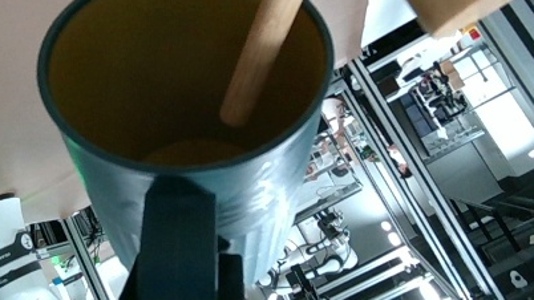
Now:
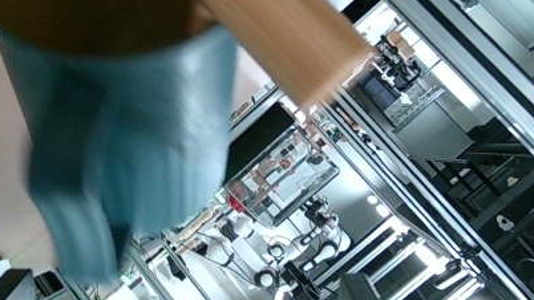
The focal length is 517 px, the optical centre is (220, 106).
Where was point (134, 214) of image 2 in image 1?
moved
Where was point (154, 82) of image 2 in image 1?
moved
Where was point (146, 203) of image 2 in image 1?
moved
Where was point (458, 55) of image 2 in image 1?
out of view
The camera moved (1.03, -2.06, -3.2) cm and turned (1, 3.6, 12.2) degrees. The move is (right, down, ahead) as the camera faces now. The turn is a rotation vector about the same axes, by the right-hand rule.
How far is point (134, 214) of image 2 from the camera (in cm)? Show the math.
Match in image 1: it moved, so can't triangulate
Depth ≈ 18.2 cm
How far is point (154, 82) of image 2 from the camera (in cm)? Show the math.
Match in image 1: it moved, so can't triangulate
Depth ≈ 14.1 cm
